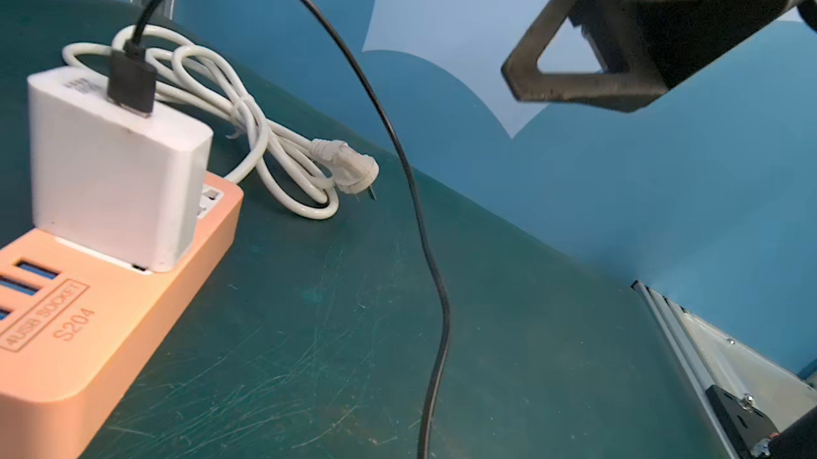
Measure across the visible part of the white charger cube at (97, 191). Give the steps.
Real size: about 4.9 cm
Endpoints: (78, 243), (129, 110)
Size in pixels = sqrt((129 - 78)^2 + (243 - 110)^2) = 142 px
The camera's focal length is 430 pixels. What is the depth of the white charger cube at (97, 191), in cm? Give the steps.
Depth = focal length * real size / size in pixels = 430 * 4.9 / 142 = 14.8 cm
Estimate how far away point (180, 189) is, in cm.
14.8
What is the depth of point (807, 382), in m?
0.60
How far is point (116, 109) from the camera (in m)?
0.14
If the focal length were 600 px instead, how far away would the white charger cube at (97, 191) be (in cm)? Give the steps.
Depth = focal length * real size / size in pixels = 600 * 4.9 / 142 = 20.7 cm
